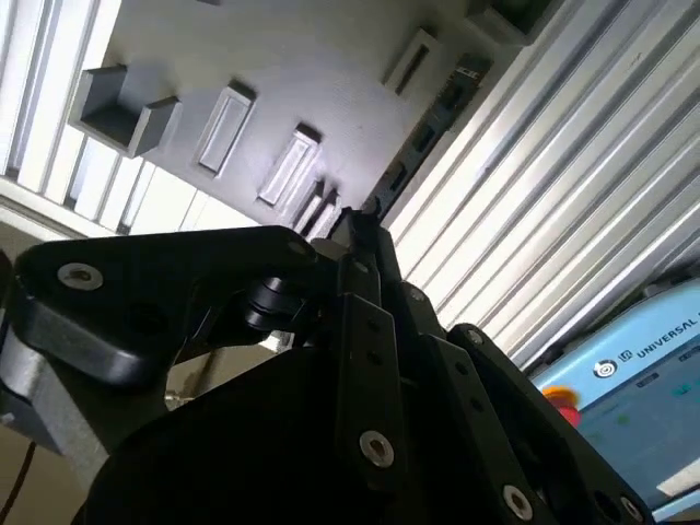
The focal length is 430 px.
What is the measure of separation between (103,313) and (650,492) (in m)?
0.507

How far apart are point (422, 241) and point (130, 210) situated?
0.698 ft

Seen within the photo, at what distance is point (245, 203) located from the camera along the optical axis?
0.970 ft

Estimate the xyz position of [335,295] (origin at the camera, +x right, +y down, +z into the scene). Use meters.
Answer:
(-0.003, 0.008, 0.103)

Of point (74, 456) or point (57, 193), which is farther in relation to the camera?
point (57, 193)

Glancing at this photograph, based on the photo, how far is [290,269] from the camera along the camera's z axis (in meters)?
0.102

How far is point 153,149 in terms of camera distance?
28.0cm

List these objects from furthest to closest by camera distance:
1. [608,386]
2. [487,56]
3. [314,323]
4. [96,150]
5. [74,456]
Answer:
[608,386] → [96,150] → [487,56] → [314,323] → [74,456]

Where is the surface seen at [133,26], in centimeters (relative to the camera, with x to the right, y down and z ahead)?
(-12.4, -13.6, 24.8)

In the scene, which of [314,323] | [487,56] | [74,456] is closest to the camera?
[74,456]

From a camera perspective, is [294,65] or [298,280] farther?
[294,65]

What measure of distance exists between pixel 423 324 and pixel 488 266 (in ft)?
0.762

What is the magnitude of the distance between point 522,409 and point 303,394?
0.169ft

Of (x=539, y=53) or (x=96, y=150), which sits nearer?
(x=539, y=53)

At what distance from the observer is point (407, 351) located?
0.341ft

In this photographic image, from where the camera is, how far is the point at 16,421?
0.250ft

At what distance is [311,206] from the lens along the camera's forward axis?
0.290 meters

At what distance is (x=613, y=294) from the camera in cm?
33.5

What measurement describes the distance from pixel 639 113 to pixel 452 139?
12.0 centimetres

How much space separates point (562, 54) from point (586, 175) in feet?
0.269

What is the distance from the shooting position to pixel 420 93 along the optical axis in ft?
0.857

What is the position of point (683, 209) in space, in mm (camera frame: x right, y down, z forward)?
(235, -37, 301)

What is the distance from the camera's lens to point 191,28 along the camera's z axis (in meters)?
0.247
